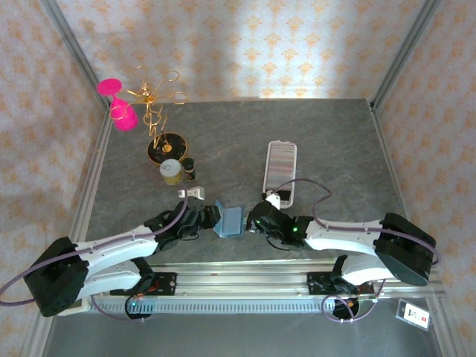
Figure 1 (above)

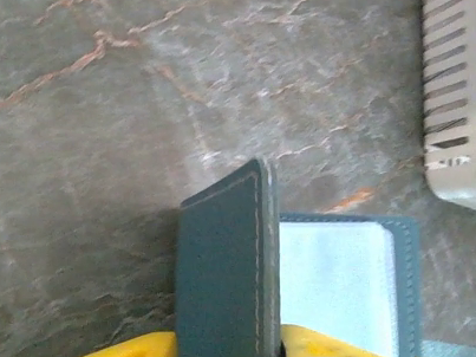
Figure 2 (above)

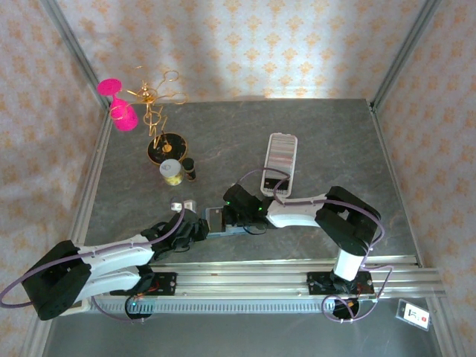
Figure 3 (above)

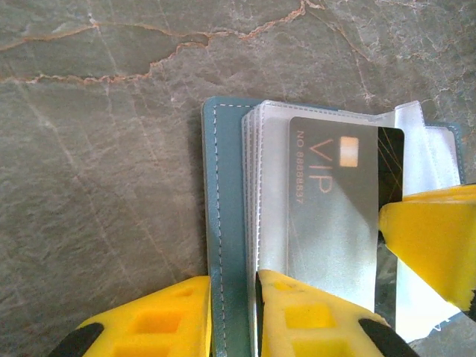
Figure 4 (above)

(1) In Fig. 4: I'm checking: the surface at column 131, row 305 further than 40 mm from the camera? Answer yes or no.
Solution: Yes.
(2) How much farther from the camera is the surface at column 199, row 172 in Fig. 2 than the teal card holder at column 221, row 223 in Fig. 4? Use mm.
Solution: 73
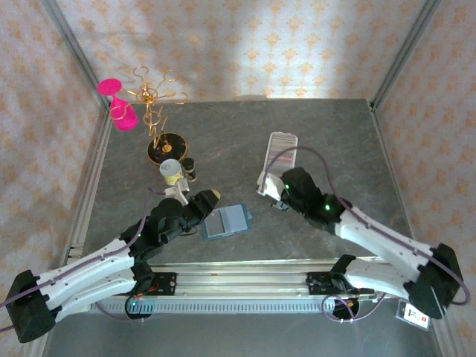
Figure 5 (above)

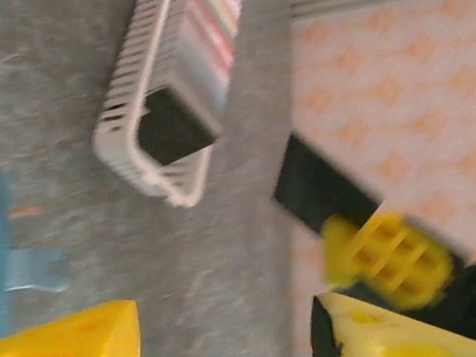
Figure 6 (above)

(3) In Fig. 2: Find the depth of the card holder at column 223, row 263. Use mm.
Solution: 104
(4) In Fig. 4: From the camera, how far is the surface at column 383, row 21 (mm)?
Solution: 155
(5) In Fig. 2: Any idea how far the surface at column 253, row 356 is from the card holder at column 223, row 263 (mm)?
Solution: 25
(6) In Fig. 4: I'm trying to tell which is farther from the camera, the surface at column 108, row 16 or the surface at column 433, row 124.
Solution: surface at column 433, row 124
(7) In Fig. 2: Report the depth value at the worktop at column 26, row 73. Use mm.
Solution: 135
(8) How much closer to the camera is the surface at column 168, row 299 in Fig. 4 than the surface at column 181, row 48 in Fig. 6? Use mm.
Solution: 260
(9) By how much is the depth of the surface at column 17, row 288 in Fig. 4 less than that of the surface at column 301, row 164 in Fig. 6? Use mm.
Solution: 175
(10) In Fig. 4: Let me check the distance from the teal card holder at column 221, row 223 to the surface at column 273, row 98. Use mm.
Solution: 54
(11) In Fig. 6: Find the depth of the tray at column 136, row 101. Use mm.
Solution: 305
